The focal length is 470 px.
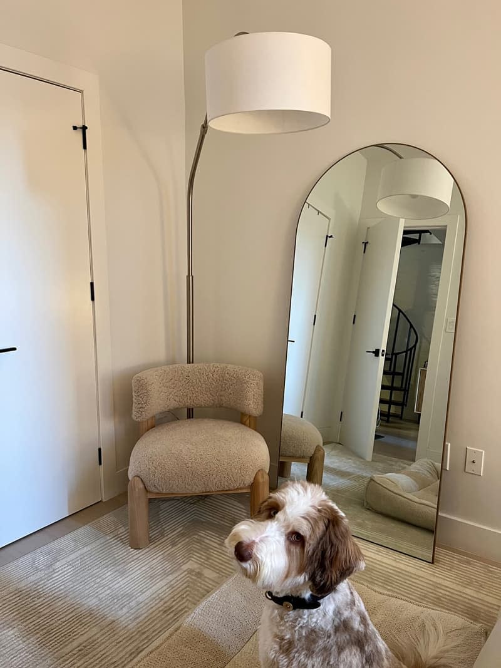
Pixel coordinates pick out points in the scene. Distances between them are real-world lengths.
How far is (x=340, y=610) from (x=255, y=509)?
972mm

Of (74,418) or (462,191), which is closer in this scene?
(462,191)

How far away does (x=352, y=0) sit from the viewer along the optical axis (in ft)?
7.10

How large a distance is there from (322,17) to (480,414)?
78.9 inches

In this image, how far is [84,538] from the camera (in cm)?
225

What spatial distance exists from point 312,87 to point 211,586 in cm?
192

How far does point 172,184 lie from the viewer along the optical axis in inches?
110

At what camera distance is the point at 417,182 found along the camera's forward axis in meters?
2.10

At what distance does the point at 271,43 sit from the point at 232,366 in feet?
5.13

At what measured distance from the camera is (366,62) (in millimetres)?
2178

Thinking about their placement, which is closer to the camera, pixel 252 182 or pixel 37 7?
pixel 37 7

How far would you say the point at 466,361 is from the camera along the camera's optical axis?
6.95 ft

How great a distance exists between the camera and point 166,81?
2654 millimetres

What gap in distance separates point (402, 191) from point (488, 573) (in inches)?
68.7

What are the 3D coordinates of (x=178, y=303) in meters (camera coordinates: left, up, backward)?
(0.45, 0.19, -2.94)

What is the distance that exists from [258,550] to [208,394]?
5.02 ft

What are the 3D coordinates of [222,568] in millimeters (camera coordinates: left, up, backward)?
(124, -1020, -2039)

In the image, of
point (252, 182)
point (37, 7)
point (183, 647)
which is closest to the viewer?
point (183, 647)

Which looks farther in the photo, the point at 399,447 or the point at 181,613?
the point at 399,447

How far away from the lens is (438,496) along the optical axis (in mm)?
2139

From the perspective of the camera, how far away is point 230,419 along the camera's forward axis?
2889mm

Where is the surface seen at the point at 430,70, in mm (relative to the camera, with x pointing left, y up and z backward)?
(-781, 1143, -2035)

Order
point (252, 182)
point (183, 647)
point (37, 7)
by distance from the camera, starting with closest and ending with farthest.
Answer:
point (183, 647) < point (37, 7) < point (252, 182)
